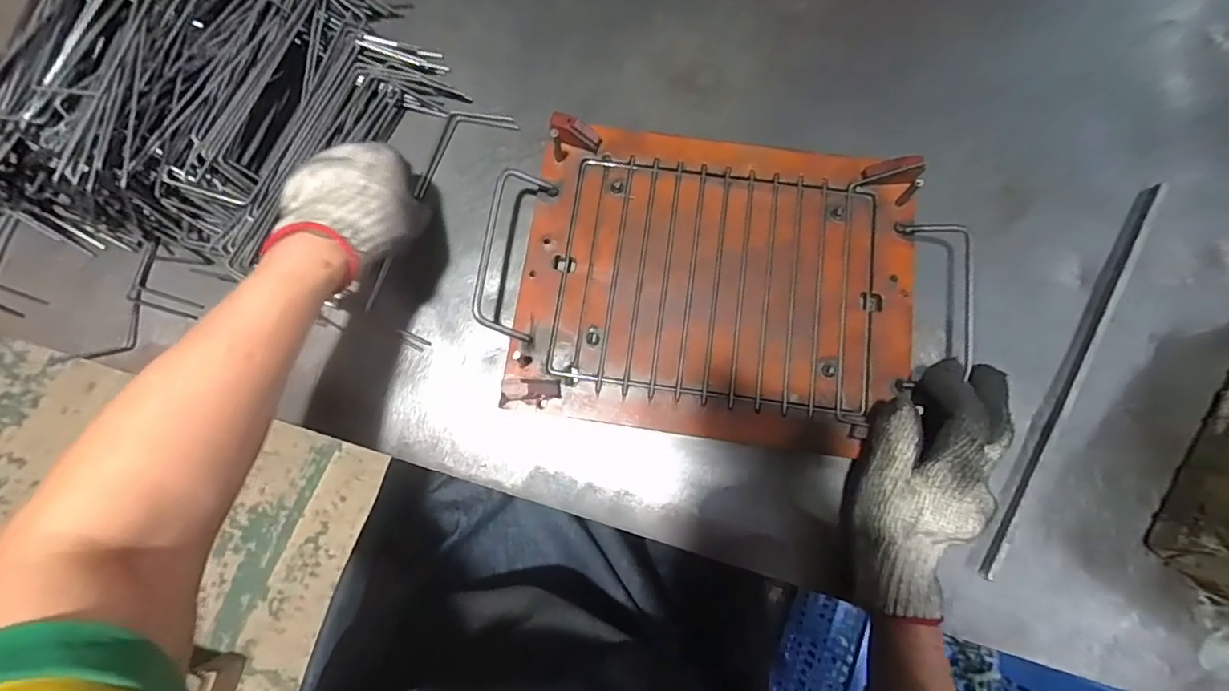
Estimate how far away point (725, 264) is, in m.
0.42
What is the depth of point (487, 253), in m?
0.41
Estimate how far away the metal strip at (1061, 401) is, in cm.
42.4
